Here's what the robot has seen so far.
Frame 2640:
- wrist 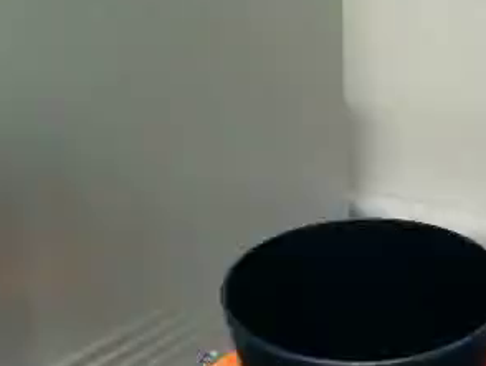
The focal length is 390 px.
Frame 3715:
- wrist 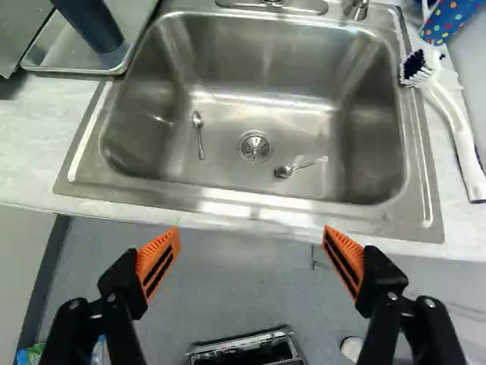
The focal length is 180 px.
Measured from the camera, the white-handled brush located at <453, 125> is 302 mm away.
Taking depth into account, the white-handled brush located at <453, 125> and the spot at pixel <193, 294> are 1237 mm apart.
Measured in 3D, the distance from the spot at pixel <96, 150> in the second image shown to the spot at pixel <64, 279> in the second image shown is 1268 mm.
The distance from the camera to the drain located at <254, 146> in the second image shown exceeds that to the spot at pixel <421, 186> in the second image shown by 263 mm.
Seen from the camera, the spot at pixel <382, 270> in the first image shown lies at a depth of 139 mm.
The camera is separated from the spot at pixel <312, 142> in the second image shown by 551 mm.
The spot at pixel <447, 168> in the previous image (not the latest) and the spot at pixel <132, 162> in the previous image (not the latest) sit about 266 mm from each other.
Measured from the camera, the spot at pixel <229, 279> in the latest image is 1067 mm away.
